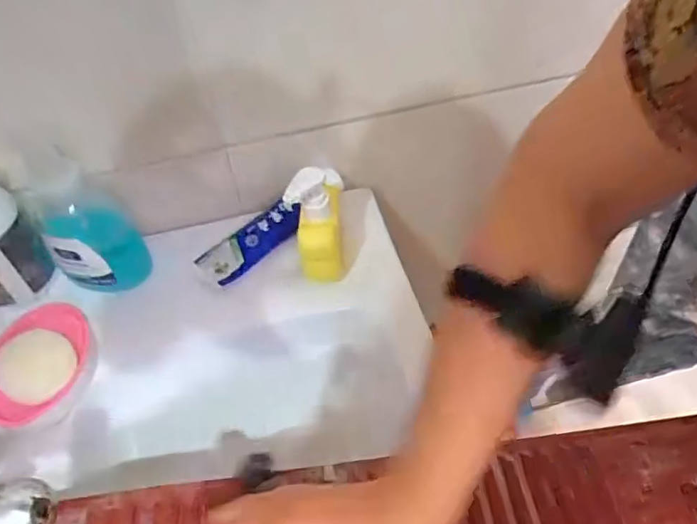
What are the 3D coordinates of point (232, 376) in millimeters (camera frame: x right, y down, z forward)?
(-116, 114, 544)

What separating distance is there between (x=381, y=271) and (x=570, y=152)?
0.796ft

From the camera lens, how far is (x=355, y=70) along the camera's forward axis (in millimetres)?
546

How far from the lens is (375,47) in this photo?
530 millimetres

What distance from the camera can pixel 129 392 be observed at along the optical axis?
520mm

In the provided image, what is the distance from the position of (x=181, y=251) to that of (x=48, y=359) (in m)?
0.176

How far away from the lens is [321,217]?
0.516m

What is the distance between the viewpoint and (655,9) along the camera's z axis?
234 millimetres

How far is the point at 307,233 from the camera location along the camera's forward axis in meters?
0.518

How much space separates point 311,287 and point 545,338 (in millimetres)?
277

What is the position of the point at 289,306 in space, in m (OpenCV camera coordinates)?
(-0.059, 0.045, 0.550)

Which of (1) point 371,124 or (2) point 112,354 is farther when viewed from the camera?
(1) point 371,124

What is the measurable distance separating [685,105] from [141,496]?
0.412m

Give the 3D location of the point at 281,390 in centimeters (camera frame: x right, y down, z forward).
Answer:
(-6.8, 12.9, 55.1)

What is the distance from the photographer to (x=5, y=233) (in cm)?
50.7

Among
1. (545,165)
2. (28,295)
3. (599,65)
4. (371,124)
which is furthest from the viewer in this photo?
(371,124)

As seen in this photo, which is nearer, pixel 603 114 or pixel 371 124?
pixel 603 114

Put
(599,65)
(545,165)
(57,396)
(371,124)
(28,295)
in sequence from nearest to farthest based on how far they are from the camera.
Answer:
(599,65) → (545,165) → (57,396) → (28,295) → (371,124)

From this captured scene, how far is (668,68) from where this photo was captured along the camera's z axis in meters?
0.229

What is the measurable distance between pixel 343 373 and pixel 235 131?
0.272 meters

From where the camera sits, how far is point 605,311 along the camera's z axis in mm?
316

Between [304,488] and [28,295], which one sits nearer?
[304,488]

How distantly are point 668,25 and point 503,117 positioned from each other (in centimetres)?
43.8
